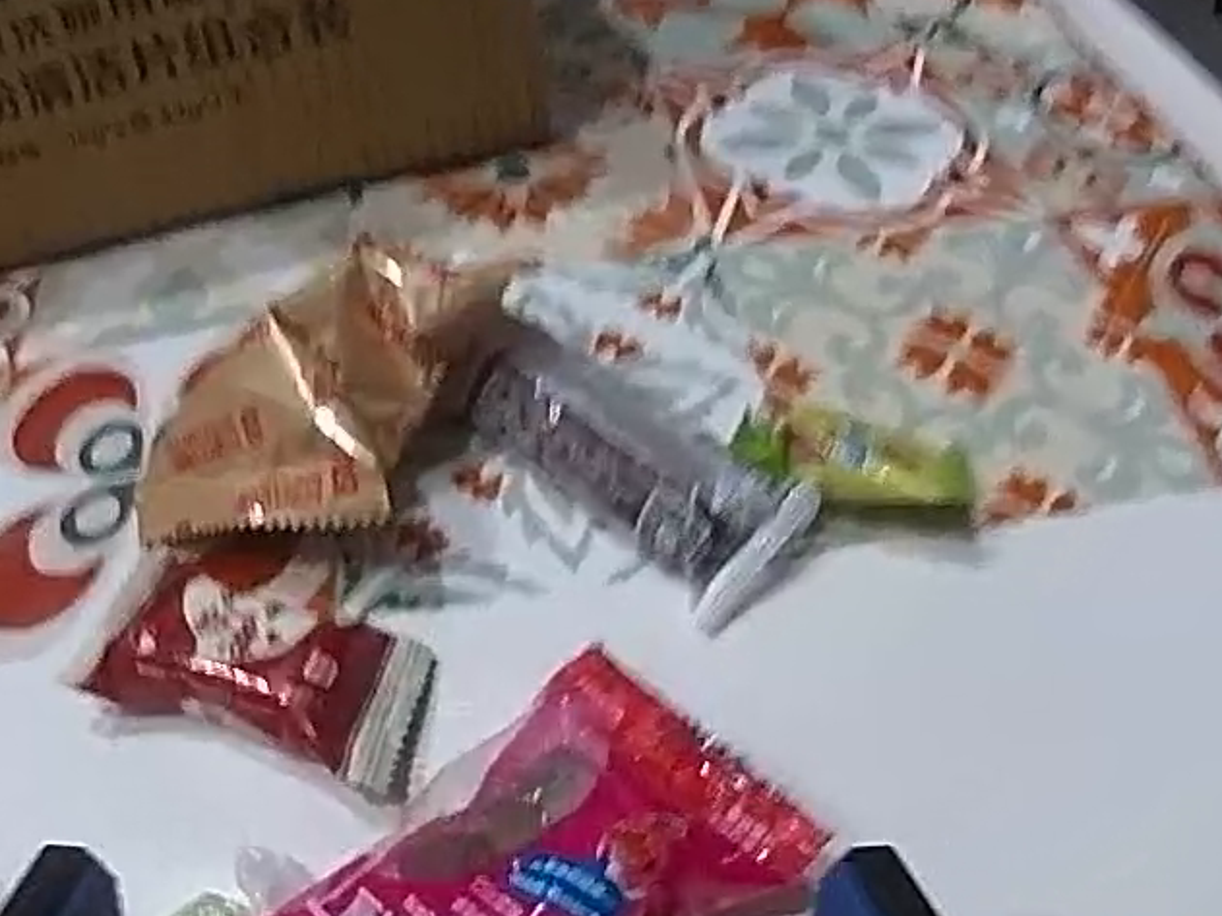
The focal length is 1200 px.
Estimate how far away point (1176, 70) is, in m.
0.32
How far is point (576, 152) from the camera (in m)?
0.33
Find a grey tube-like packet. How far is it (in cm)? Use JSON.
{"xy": [626, 446], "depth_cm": 22.4}
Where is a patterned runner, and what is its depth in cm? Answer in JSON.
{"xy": [936, 175], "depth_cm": 29.9}
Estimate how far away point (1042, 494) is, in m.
0.22
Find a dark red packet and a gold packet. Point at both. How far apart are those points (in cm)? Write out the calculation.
Dark red packet: at (258, 659), depth ≈ 20.1 cm
Gold packet: at (287, 427), depth ≈ 22.2 cm
Offset across the image ≈ 4.2 cm
Depth offset = 22.2 - 20.1 = 2.1 cm
Total distance = sqrt(offset across the image^2 + depth offset^2) = sqrt(4.2^2 + 2.1^2) = 4.7 cm
